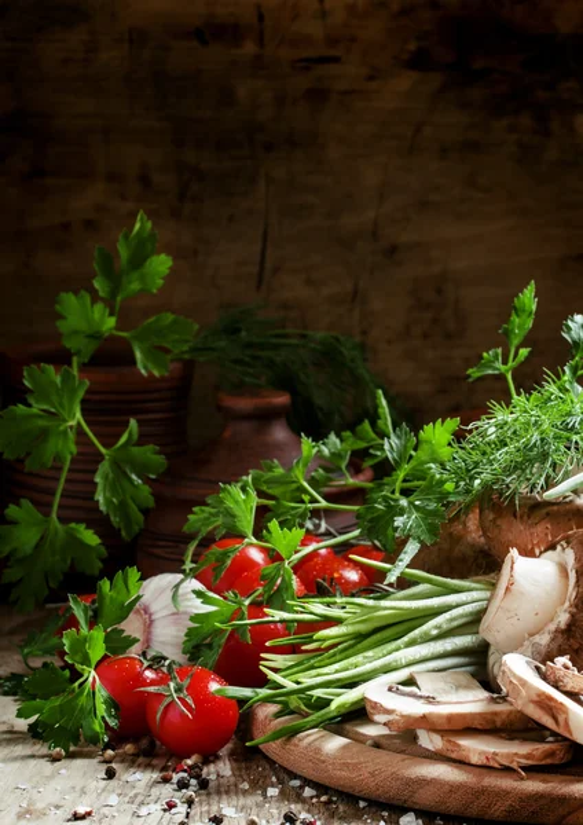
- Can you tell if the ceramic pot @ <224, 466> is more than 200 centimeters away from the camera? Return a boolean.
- False
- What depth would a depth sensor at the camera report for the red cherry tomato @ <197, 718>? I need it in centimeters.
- 76.6 centimeters.
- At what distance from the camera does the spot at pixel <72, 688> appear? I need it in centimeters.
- 77.3 centimeters.
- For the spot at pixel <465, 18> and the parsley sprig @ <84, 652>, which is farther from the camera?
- The spot at pixel <465, 18>.
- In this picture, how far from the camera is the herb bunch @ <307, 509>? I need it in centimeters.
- 86.5 centimeters.
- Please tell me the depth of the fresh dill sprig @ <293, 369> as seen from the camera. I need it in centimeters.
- 102.7 centimeters.
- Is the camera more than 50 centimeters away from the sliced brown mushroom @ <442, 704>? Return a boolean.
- True
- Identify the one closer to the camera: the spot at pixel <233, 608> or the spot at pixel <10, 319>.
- The spot at pixel <233, 608>.
